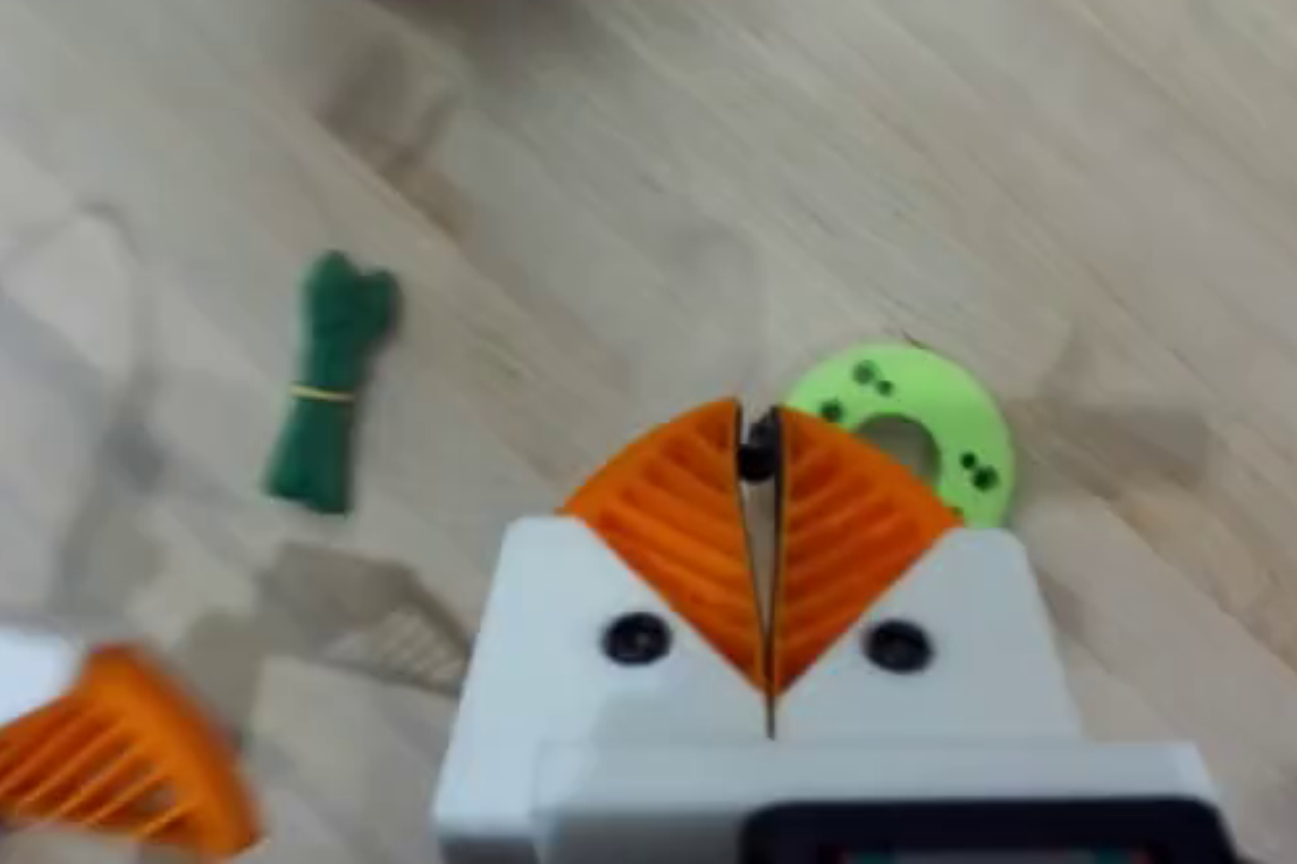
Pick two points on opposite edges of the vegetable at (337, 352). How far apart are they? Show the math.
Actual span ≈ 9.3 cm
Opposite edges: (300, 503), (359, 266)
Apparent span = √((359 − 300)² + (503 − 266)²) = 244 px
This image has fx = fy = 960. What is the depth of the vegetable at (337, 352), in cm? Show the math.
Depth = focal length × actual span / apparent span = 960 × 9.3 / 244 = 36.6 cm
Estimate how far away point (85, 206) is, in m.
0.392
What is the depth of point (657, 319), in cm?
38.0
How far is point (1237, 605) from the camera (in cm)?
36.5
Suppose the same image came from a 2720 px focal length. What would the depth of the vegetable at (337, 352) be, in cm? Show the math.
Depth = focal length × actual span / apparent span = 2720 × 9.3 / 244 = 103.7 cm
